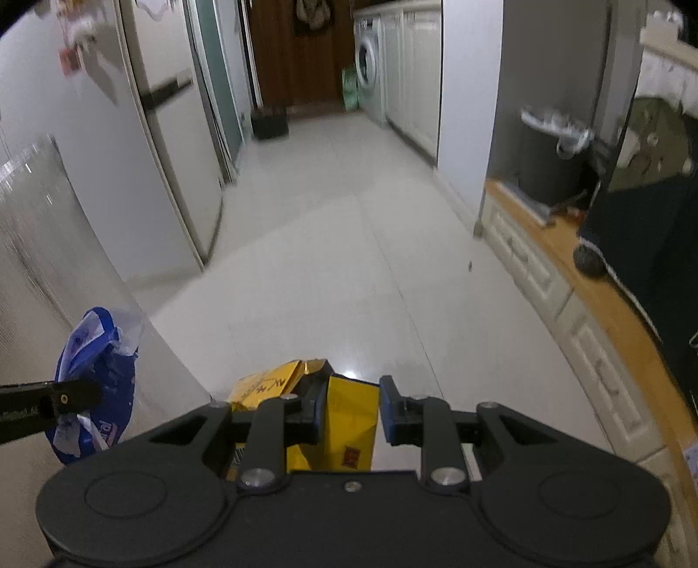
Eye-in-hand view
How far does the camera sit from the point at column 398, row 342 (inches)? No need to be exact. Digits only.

36

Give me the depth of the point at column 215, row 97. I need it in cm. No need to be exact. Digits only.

133

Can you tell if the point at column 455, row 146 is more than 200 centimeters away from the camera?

no

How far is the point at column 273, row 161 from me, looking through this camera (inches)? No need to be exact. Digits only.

71

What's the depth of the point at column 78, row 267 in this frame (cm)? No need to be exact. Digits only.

33

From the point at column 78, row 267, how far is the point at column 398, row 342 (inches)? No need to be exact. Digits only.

31

